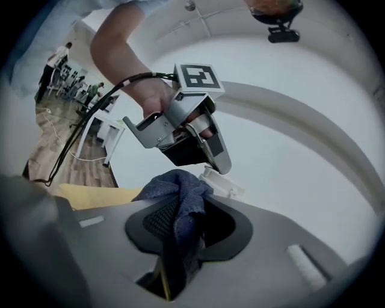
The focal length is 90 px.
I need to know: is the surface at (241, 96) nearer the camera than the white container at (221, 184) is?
No.

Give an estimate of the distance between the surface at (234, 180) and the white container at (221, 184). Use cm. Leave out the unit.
43.1

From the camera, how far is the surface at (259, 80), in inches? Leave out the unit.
16.3

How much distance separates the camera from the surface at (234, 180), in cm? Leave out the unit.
49.7

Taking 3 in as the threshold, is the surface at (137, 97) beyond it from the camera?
Yes.

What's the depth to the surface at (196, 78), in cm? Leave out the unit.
10.3

